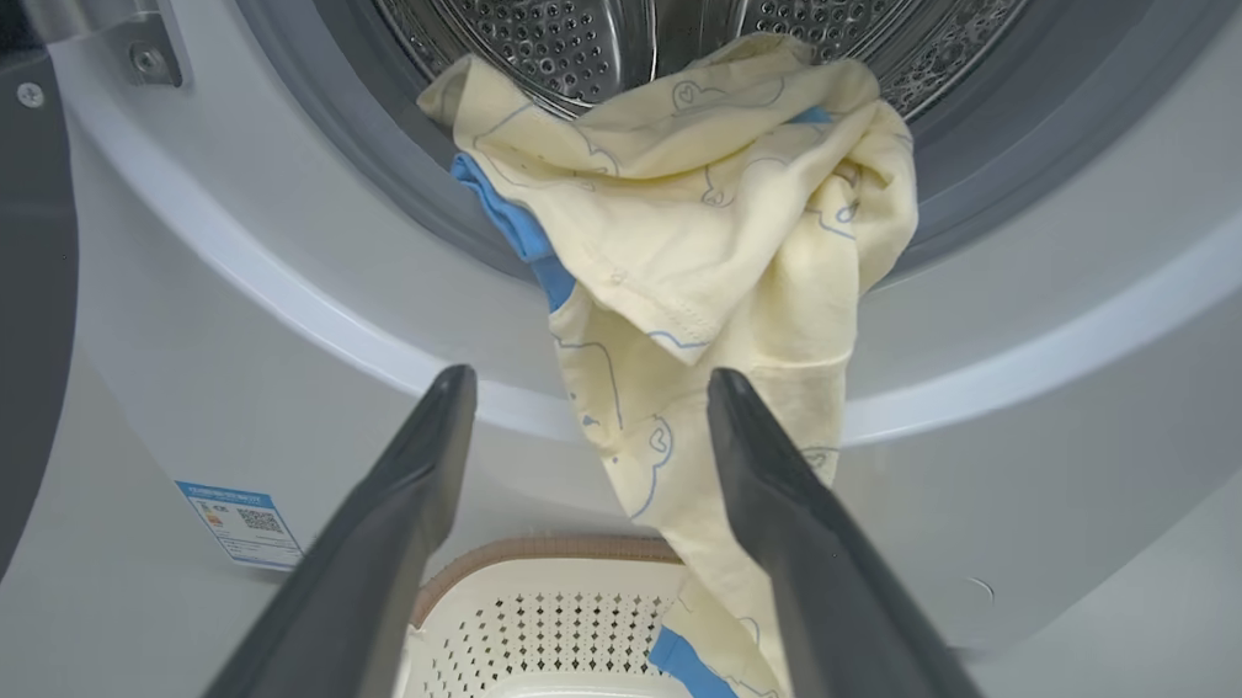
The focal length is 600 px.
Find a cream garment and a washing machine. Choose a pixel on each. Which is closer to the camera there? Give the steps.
Cream garment: at (720, 192), depth ~ 23.3 cm
Washing machine: at (1109, 20), depth ~ 18.7 cm
Comparison: 18.7 < 23.3
Closer: washing machine
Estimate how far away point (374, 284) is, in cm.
26.1
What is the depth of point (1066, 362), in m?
0.24
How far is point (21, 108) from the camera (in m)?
0.17
